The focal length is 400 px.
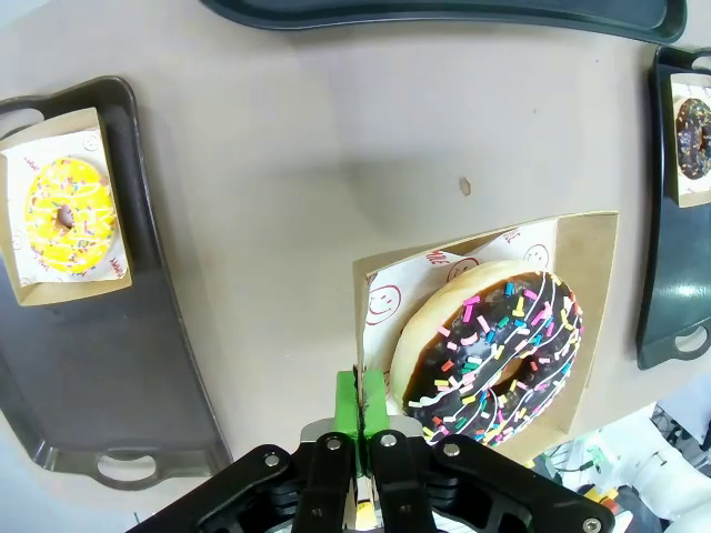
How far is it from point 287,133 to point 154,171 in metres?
0.113

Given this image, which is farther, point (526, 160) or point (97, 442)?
point (97, 442)

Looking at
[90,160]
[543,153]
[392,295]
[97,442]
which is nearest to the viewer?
[392,295]

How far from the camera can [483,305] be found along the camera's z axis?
0.142 m

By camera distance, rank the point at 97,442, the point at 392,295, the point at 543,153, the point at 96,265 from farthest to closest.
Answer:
the point at 97,442, the point at 543,153, the point at 96,265, the point at 392,295

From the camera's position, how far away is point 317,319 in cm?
35.2

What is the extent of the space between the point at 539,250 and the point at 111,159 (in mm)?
317

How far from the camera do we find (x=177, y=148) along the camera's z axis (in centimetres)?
29.0

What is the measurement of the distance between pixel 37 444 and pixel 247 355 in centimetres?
32.8

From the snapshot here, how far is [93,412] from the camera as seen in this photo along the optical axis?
1.161ft

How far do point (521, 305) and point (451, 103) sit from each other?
22.1 cm

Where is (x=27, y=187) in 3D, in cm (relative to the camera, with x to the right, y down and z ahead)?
(-27.9, -7.2, 25.6)

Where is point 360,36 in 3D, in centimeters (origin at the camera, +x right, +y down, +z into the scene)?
(0.5, -18.6, 28.0)

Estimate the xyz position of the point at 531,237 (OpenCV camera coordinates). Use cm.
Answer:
(7.8, -1.5, 16.5)

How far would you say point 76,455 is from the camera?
368mm

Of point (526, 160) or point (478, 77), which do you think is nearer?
point (478, 77)

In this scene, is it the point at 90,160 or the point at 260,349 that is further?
the point at 260,349

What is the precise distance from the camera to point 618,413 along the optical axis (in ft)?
1.511

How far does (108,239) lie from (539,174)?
372 mm

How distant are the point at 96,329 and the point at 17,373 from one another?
14.9 cm

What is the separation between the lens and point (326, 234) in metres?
0.329

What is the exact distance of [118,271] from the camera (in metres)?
0.288

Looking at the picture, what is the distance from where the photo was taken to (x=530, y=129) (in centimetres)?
32.0
